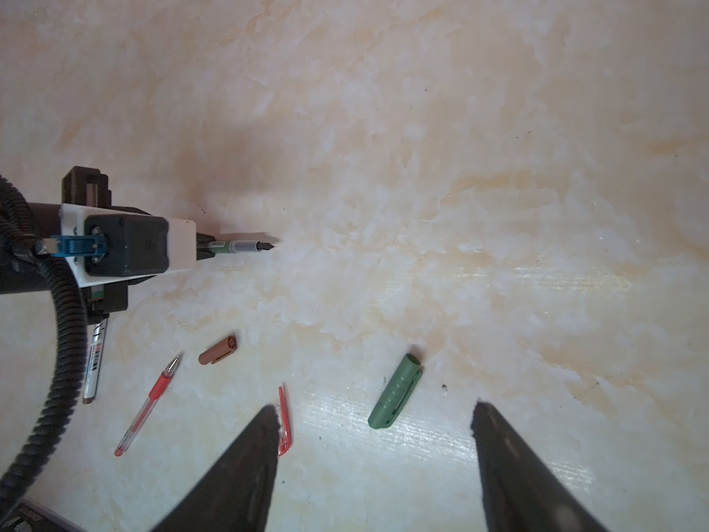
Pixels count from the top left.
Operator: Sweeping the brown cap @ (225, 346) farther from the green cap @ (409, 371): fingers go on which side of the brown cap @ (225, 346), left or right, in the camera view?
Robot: right
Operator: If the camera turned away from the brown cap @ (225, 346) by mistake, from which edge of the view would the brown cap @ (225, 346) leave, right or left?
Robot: left
